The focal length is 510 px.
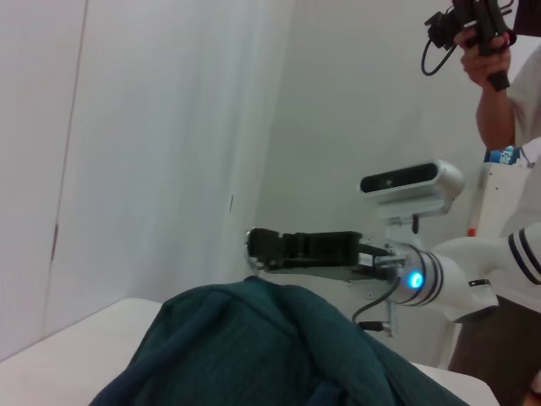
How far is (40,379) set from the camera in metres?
0.56

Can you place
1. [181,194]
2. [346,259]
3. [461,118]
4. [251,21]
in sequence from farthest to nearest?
[461,118] → [251,21] → [181,194] → [346,259]

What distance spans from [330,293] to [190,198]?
72.5 centimetres

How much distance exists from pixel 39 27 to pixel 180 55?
1.081 feet

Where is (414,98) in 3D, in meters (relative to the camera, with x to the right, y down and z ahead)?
(0.433, -0.310, 1.502)

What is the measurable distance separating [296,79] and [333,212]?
41.2cm

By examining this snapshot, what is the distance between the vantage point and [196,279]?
1125 mm

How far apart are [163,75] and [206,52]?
172 millimetres

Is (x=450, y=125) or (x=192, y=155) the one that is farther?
(x=450, y=125)

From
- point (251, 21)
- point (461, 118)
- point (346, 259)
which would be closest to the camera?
point (346, 259)

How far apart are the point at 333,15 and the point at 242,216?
646 mm

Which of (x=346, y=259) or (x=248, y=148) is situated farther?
(x=248, y=148)

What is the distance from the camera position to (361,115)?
1521mm

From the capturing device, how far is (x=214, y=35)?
0.93 m

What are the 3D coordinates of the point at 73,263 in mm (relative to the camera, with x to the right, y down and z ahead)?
(-236, 72, 642)

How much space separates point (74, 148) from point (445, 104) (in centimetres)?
119.0

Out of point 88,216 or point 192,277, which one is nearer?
point 88,216

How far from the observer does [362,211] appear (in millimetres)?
1545

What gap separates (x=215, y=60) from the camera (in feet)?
3.15

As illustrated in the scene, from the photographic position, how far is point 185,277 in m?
1.06

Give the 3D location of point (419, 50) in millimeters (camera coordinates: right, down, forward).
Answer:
(443, -445, 1488)

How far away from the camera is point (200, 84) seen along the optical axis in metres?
0.91

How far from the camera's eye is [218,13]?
0.93 meters
